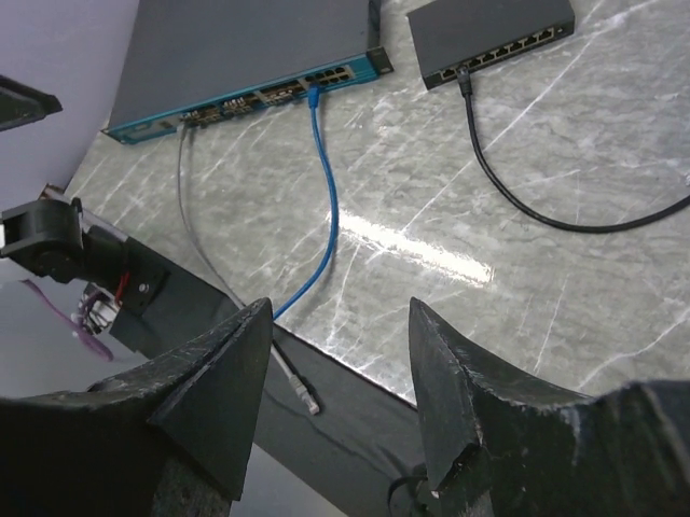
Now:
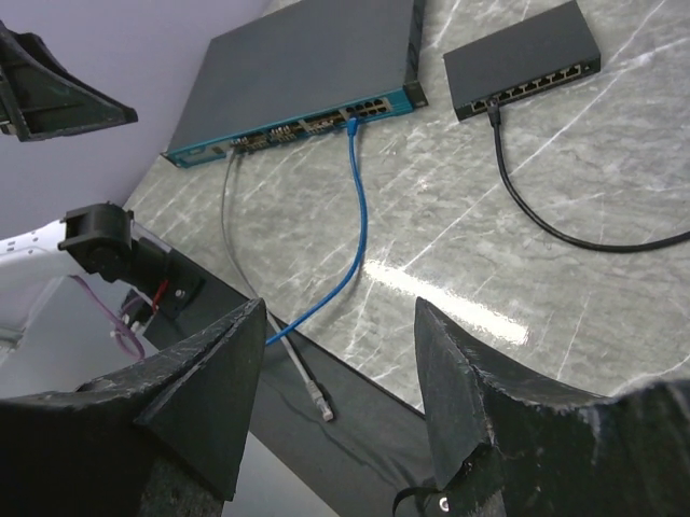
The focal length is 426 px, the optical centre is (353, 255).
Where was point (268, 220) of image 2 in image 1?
[231, 203]
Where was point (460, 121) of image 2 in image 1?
[429, 89]
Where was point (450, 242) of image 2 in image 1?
[425, 225]
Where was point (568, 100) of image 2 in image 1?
[541, 67]
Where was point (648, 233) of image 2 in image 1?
[623, 212]
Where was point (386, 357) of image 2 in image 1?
[368, 346]
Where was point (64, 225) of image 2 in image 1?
[2, 228]
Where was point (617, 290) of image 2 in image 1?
[593, 271]
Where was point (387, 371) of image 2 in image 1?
[370, 361]
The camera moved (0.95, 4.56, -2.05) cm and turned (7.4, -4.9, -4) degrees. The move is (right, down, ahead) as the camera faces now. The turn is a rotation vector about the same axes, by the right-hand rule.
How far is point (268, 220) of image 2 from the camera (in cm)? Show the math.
Match in image 1: (231, 203)
Lens distortion: small
With the camera's turn undone = (231, 203) rotated by (-7.4, 4.9, 4) degrees = (272, 252)
Shift in y = 252 − 220 = 32 px
Pixels from centre = 252 − 255 = -3 px
Depth = (focal length × move down − pixels from centre × move ahead) / shift = (426 × 4.56 − (-3) × (-2.05)) / 32 = (1942.56 − 6.15) / 32 = 1936.41 / 32 = 60.5 cm
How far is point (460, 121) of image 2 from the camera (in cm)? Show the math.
Match in image 1: (429, 89)
Lens distortion: small
With the camera's turn undone = (429, 89) rotated by (-7.4, 4.9, 4) degrees = (473, 154)
Shift in y = 154 − 121 = 33 px
Pixels from centre = 154 − 255 = -101 px
Depth = (focal length × move down − pixels from centre × move ahead) / shift = (426 × 4.56 − (-101) × (-2.05)) / 33 = (1942.56 − 207.05) / 33 = 1735.51 / 33 = 52.6 cm
